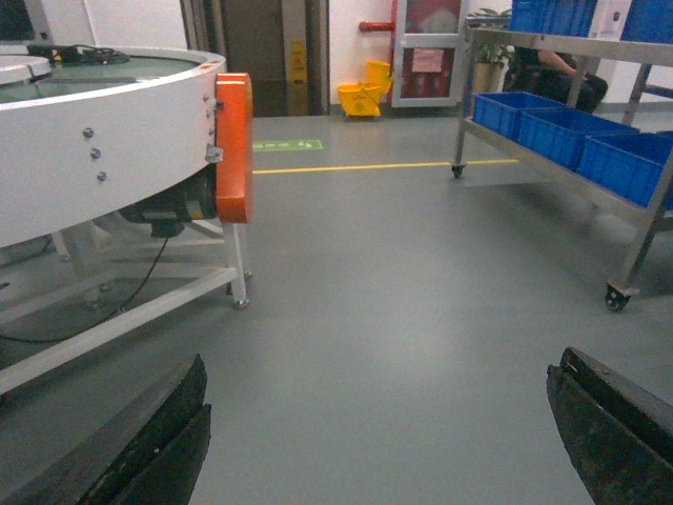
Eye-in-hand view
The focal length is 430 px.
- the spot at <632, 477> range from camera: 7.5 cm
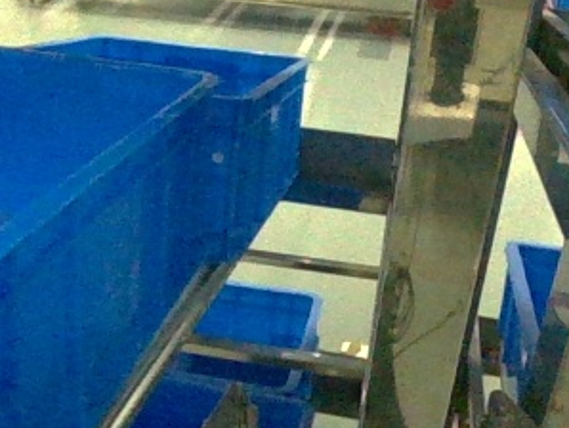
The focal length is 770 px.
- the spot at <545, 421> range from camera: 36.9 cm
